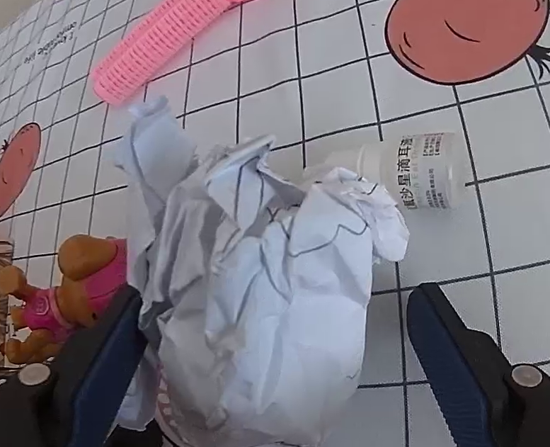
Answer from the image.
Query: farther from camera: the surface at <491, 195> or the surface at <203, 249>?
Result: The surface at <491, 195>.
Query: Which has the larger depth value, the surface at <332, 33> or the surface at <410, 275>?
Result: The surface at <332, 33>.
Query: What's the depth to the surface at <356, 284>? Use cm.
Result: Around 9.8 cm.
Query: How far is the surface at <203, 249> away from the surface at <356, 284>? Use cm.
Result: Around 3.5 cm.
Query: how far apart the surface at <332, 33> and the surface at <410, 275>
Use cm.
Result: Around 10.3 cm.
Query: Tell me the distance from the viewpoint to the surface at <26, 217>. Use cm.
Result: Around 23.9 cm.
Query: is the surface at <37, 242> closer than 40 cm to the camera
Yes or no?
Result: Yes.
